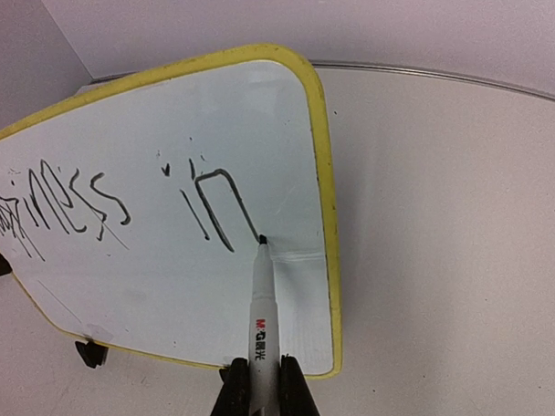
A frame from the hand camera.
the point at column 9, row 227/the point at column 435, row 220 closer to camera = the point at column 9, row 227
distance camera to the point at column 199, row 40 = 51.8 cm
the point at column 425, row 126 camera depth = 33.8 cm
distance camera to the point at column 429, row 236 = 26.7 cm
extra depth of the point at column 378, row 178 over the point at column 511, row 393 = 13.8 cm
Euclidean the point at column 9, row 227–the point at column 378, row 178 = 34.1 cm
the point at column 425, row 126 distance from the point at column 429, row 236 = 14.6 cm
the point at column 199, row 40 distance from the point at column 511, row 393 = 66.5 cm
